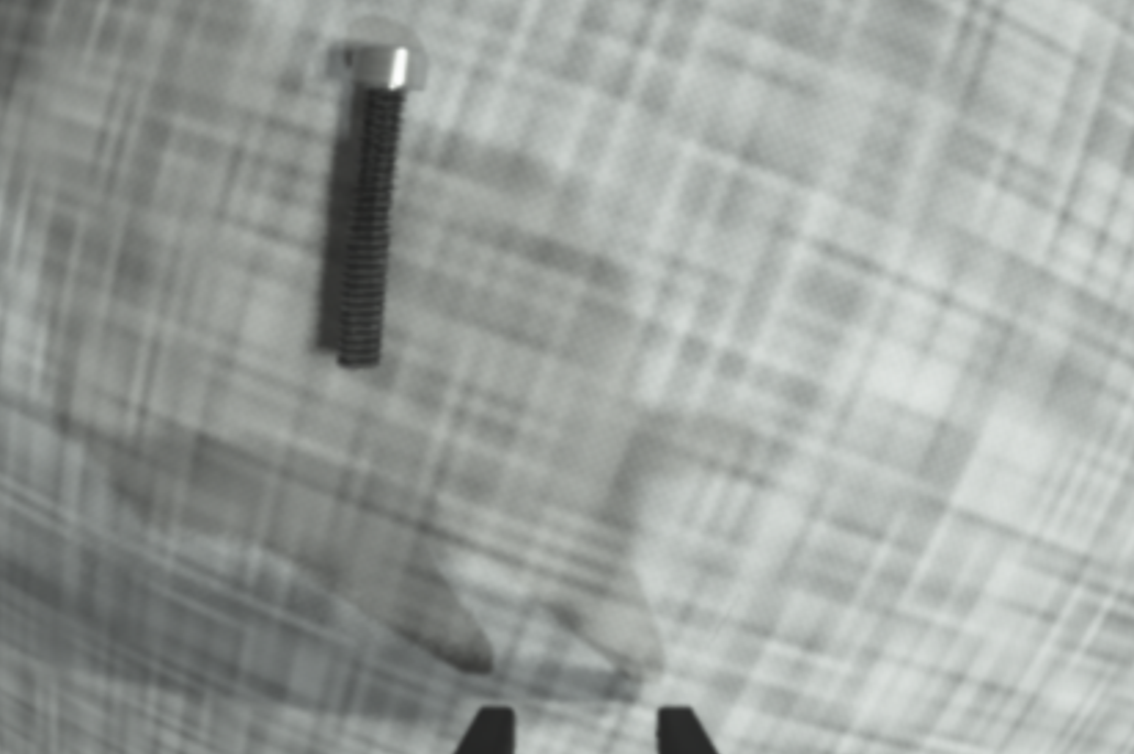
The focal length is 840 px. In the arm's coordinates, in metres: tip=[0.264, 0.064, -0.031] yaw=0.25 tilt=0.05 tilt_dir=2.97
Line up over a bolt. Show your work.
Bolt: pixel (370, 238)
Going straight down, the gripper lands at: (588, 689)
Gap right in the picture ≈ -0.035 m
Gap up in the picture ≈ 0.086 m
Picture right, in the arm's axes = (cos(yaw), sin(yaw)) = (cos(0.25), sin(0.25)) = (0.969, 0.247)
Picture up, in the arm's axes = (-sin(yaw), cos(yaw)) = (-0.247, 0.969)
Move = gap right × picture right + gap up × picture up = -0.035 × (0.969, 0.247) + 0.086 × (-0.247, 0.969) = (-0.055, 0.075) m
New position = tip + move = (0.264, 0.064) + (-0.055, 0.075) = (0.209, 0.139) m
Length of the move = √((-0.055)² + 0.075²) = 0.093 m
Lined up to begin with (within 0.02 m)? 0.093 ≥ 0.02, so no
